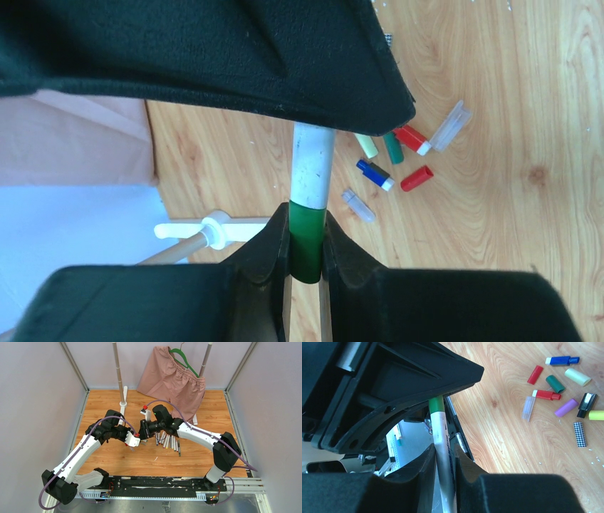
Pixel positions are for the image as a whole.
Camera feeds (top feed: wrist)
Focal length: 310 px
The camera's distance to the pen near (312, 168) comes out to 89 mm.
